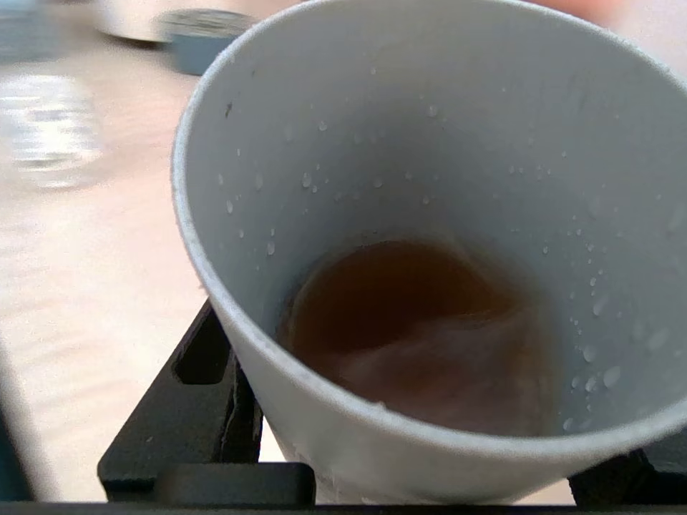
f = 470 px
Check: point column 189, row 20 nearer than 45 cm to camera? No.
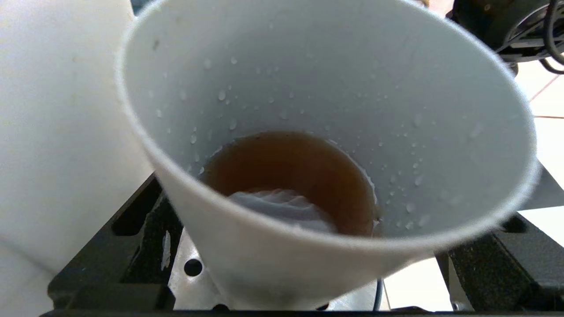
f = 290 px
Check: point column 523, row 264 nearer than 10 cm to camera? Yes.
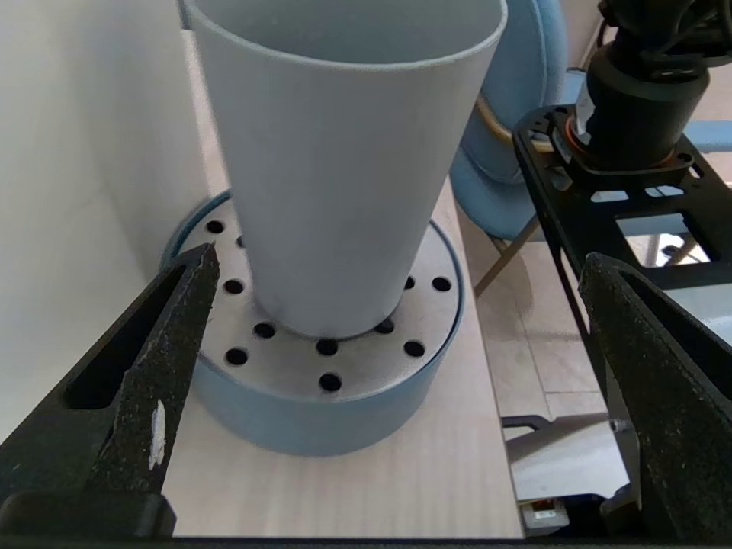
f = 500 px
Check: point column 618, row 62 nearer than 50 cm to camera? Yes.
